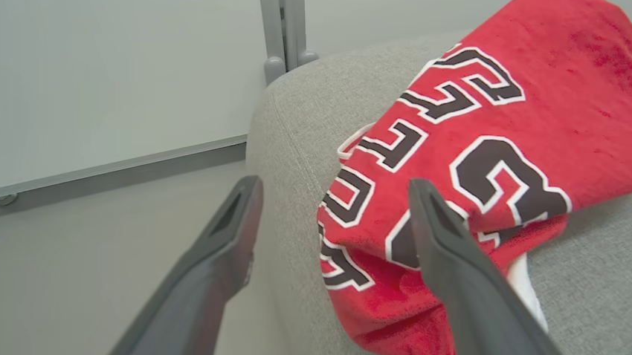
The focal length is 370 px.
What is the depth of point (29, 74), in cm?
56.0
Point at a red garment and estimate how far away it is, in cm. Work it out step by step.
Position in the image: (538, 120)
Edges: (404, 92), (550, 238)
Apparent size = √((550 - 404)² + (238 - 92)²) = 206 px
Physical size ≈ 10.2 cm
Depth = focal length · physical size / apparent size = 370 · 10.2 / 206 = 18.3 cm
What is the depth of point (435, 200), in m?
0.097
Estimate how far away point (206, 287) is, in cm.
7.3
